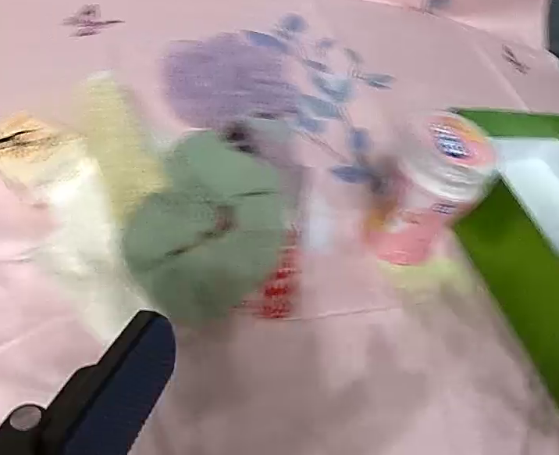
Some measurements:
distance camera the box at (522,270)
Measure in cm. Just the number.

30.5

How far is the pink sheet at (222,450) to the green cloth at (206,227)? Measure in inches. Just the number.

4.7

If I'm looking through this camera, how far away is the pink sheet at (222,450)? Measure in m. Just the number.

0.236

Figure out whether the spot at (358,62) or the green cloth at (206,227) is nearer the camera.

green cloth at (206,227)

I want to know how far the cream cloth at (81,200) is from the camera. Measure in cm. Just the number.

29.0

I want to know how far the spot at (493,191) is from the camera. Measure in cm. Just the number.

32.2

